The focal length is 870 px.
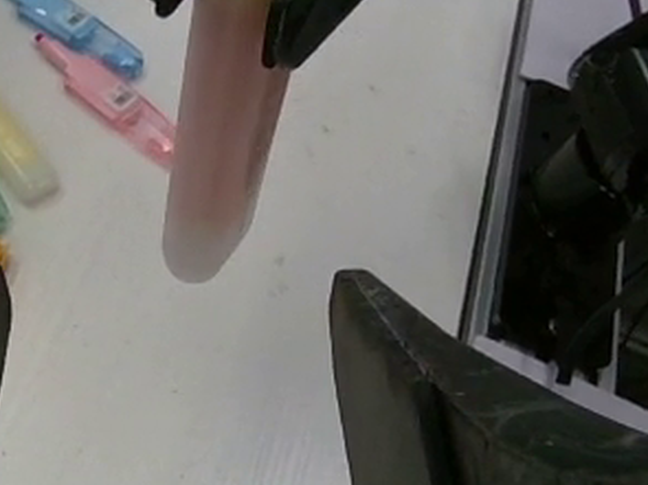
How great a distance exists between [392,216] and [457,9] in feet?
0.640

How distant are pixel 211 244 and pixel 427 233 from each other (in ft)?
1.187

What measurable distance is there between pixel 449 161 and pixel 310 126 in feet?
0.300

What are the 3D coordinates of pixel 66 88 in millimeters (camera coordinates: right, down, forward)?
(-149, -89, 483)

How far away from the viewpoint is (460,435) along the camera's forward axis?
81 millimetres

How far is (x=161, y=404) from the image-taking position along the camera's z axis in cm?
42.0

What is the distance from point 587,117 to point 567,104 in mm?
138

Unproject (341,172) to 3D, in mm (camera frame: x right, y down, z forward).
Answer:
(10, -43, 524)

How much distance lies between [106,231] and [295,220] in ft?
0.357

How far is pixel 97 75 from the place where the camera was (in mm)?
484

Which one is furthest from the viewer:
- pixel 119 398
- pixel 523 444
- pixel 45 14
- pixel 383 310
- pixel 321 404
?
pixel 45 14

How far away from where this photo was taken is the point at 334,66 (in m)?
0.565

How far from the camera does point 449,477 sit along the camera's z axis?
82mm

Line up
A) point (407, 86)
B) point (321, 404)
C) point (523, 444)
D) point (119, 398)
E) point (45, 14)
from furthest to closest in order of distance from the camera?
point (407, 86) → point (45, 14) → point (321, 404) → point (119, 398) → point (523, 444)

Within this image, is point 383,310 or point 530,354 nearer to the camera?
point 383,310

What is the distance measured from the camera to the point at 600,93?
17.97 inches

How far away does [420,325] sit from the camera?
11.6cm

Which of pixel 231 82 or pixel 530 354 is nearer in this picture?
pixel 231 82

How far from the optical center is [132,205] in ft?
1.529

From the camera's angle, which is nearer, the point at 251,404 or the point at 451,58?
the point at 251,404

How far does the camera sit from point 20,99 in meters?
0.472

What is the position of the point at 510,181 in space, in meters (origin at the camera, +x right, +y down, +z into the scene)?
(0.113, -0.039, 0.552)

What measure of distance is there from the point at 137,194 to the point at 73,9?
0.415ft
